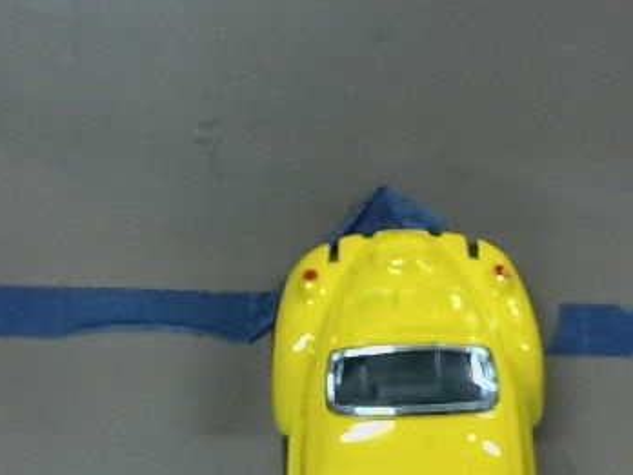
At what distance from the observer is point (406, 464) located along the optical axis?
0.421 feet

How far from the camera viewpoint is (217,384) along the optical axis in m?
0.167

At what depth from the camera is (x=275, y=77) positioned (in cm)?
16.0

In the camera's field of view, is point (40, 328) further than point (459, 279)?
Yes

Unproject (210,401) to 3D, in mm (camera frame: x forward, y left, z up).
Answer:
(168, 21, -32)

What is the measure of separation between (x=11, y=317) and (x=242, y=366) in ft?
0.153

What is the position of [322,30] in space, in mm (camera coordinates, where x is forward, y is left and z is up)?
(158, -1, 39)

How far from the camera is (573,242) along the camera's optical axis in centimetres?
15.9

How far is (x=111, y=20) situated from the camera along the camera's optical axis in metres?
0.161

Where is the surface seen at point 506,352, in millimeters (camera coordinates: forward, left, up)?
(135, -31, -19)

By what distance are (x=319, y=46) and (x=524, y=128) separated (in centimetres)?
4.2

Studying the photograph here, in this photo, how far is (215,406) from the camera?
0.168m

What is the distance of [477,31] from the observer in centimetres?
15.6

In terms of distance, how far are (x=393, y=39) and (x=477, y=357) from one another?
0.206 ft

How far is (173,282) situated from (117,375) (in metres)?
0.022

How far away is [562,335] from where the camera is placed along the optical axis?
161 mm

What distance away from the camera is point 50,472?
17.2cm

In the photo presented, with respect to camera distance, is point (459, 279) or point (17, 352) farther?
point (17, 352)

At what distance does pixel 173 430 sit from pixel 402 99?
79 mm

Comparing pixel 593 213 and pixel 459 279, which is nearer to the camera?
pixel 459 279
